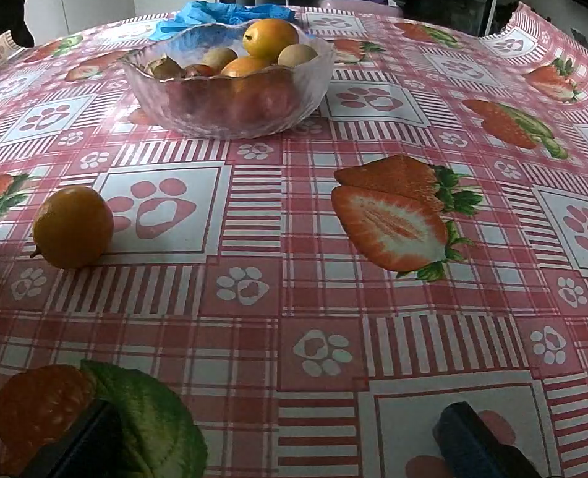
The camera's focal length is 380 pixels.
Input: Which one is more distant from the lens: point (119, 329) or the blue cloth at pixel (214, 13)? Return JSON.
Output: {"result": "blue cloth at pixel (214, 13)"}
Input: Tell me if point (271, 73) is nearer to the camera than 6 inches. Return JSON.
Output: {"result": false}
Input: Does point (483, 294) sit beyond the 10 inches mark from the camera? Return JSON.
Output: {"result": false}
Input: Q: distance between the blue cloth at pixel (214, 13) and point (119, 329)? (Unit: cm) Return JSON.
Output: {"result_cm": 37.5}
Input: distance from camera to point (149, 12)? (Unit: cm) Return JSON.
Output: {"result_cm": 99.7}
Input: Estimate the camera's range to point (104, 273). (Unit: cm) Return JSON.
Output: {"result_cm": 14.4}
